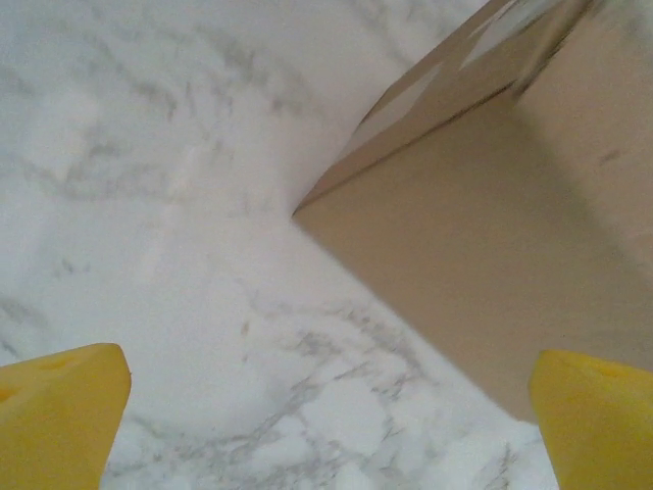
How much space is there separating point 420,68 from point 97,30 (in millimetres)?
180

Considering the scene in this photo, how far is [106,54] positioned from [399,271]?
194mm

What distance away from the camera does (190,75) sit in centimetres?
22.9

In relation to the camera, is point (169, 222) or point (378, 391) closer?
point (169, 222)

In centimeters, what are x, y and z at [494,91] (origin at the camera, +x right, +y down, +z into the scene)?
(4.6, -4.1, 10.7)

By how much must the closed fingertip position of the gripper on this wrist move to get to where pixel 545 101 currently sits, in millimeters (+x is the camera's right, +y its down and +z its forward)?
(56, -66, 7)

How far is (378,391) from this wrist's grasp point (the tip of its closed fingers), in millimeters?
174

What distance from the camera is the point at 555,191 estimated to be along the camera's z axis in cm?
11.5

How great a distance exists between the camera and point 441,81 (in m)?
0.169

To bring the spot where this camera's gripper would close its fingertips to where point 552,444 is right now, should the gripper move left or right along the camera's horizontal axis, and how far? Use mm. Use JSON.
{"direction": "right", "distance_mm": 49}

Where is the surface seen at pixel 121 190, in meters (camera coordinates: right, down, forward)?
(-0.105, -0.027, 0.206)

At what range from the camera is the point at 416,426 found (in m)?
0.262

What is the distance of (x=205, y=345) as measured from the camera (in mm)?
213

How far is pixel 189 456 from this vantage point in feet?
0.662

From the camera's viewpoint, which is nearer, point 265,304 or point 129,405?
point 129,405

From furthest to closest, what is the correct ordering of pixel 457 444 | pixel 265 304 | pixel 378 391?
pixel 457 444 → pixel 378 391 → pixel 265 304

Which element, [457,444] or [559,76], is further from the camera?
[457,444]

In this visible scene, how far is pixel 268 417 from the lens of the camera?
0.222 m

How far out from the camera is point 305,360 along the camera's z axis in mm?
236

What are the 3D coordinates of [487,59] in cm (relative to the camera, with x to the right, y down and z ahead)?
(5.5, -6.3, 13.6)

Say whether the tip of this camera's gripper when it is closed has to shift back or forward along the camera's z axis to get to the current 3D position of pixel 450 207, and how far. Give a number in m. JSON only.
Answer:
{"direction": "forward", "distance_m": 0.053}

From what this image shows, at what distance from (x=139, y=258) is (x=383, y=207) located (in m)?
0.127

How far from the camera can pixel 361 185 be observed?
0.173 meters

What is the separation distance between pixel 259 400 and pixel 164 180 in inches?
5.18

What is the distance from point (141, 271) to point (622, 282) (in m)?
0.205

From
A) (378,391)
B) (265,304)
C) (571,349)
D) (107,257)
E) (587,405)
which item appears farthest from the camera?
(378,391)

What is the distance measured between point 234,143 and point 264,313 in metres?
0.101
